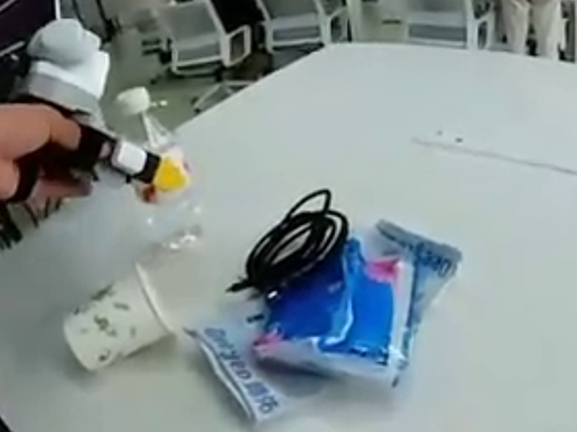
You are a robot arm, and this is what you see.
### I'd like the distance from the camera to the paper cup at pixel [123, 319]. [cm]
About 32.5 cm.

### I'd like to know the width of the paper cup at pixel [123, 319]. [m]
About 0.053 m.

